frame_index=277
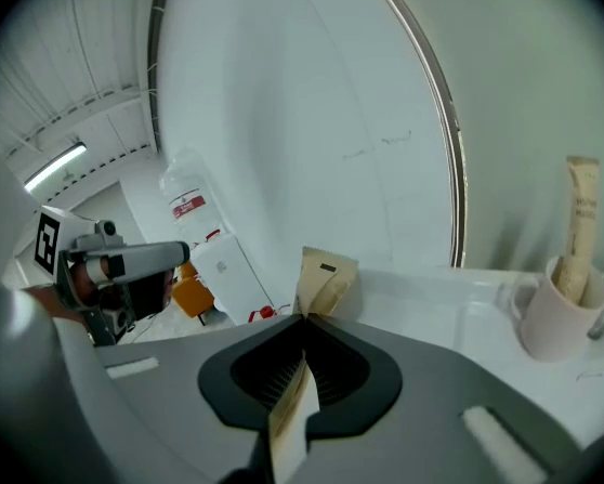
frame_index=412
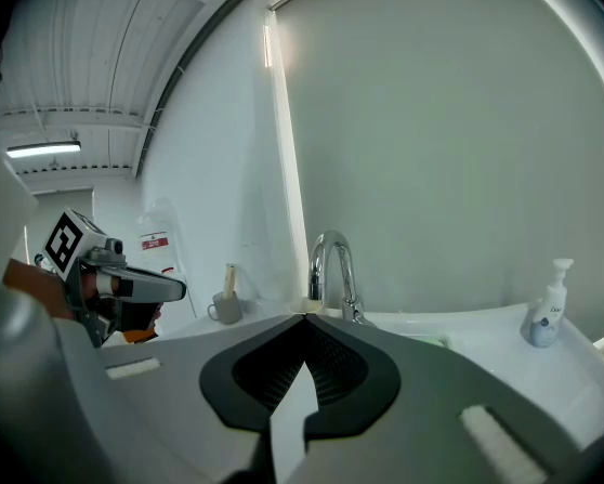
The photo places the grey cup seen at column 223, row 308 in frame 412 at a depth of 19.1in.
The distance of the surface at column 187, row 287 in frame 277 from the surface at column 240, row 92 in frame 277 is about 66.5in.
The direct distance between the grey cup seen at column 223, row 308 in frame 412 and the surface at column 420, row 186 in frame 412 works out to 27.3in.
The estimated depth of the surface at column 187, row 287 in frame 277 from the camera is 55.9in.
